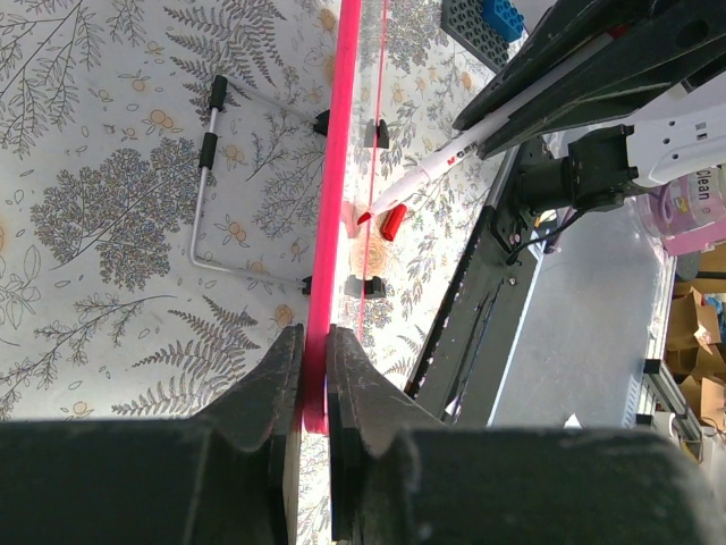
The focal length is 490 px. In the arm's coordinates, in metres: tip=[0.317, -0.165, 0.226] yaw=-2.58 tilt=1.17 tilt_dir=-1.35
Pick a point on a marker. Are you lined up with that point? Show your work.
Marker: pixel (457, 150)
Going straight down, the gripper lands at: (121, 353)
Gap right in the picture ~ 0.066 m
Gap up in the picture ~ 0.079 m
Picture right, in the arm's axes = (cos(yaw), sin(yaw)) = (cos(-2.58), sin(-2.58)) = (-0.846, -0.533)
Picture up, in the arm's axes = (-sin(yaw), cos(yaw)) = (0.533, -0.846)
Move = gap right * picture right + gap up * picture up = 0.066 * (-0.846, -0.533) + 0.079 * (0.533, -0.846) = (-0.014, -0.102) m
Goal = tip + move = (0.317, -0.165) + (-0.014, -0.102) = (0.303, -0.267) m
Length of the move = sqrt((-0.014)**2 + (-0.102)**2) = 0.103 m
Lined up (within 0.02 m)? 0.103 >= 0.02, so no
